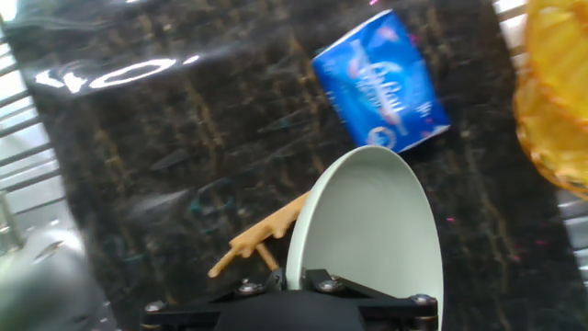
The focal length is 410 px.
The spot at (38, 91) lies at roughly 58.5 centimetres from the camera.
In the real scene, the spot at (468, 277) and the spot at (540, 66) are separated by 25.8 centimetres, point to point.
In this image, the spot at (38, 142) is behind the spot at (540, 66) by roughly 20.0 centimetres.
